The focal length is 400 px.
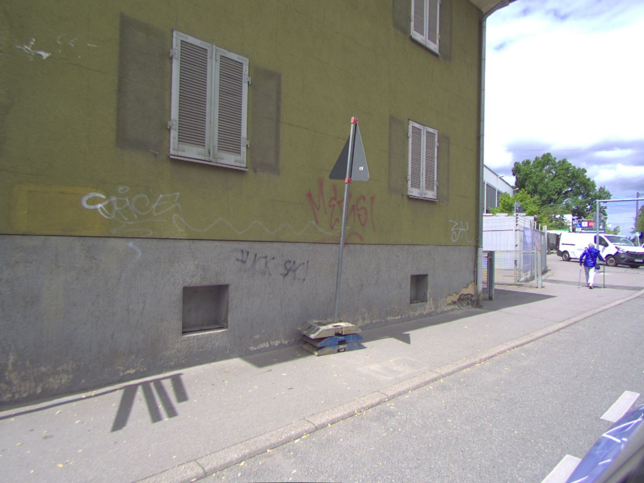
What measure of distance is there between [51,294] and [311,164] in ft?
11.4

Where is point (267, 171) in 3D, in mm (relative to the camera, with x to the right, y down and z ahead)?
(-694, -857, 5039)

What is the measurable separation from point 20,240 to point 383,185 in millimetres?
5079

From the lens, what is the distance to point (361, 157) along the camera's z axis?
6.33 m

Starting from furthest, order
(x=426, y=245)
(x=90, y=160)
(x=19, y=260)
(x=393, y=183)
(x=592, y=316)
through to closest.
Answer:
(x=592, y=316) → (x=426, y=245) → (x=393, y=183) → (x=90, y=160) → (x=19, y=260)

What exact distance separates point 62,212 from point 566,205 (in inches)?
2867

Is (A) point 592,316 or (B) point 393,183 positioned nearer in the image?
(B) point 393,183

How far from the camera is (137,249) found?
3.93 metres

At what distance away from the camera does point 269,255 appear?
5068 mm

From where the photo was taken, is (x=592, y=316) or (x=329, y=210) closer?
(x=329, y=210)

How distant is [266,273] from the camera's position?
5.07 metres

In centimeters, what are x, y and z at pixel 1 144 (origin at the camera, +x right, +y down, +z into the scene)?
(-267, -78, 315)

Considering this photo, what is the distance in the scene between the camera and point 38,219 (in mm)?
3321

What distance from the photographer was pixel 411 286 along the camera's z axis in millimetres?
7335

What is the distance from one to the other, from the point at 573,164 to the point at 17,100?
8602 centimetres

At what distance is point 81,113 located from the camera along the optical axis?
11.7ft

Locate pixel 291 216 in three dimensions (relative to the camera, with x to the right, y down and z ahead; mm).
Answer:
(-412, -322, 5322)

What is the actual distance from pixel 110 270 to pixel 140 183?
34.9 inches

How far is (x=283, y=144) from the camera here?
524 centimetres

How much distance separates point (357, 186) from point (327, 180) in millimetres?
647

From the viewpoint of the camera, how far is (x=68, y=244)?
3.49 metres

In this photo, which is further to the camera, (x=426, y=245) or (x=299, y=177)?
(x=426, y=245)

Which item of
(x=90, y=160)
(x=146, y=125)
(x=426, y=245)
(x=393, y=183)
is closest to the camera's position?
(x=90, y=160)
